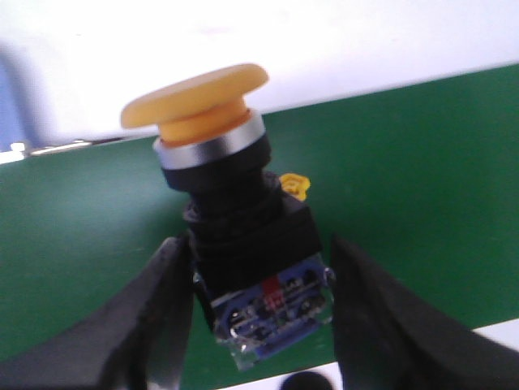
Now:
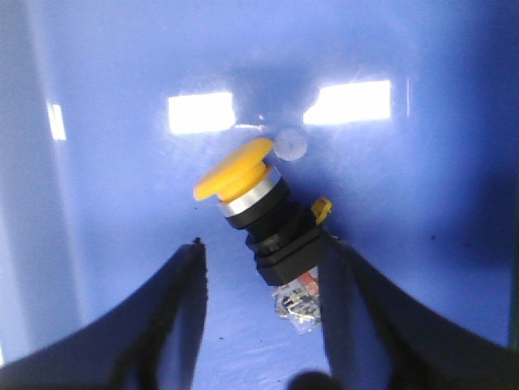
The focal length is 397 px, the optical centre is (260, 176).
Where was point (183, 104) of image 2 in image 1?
out of view
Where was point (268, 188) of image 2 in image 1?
moved
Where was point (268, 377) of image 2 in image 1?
out of view
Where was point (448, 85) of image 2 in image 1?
out of view
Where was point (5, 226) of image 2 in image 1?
out of view
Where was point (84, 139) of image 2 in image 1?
out of view
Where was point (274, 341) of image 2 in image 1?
out of view
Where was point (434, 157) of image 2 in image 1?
out of view
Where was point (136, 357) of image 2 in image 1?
on the gripper
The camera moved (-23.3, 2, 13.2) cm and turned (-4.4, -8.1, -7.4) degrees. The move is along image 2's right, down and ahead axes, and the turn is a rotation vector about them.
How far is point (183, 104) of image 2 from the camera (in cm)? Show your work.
In image 1: out of view, so can't triangulate
Depth ≈ 17.8 cm
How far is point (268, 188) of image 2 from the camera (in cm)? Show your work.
In image 1: it moved, so can't triangulate
Depth ≈ 15.3 cm
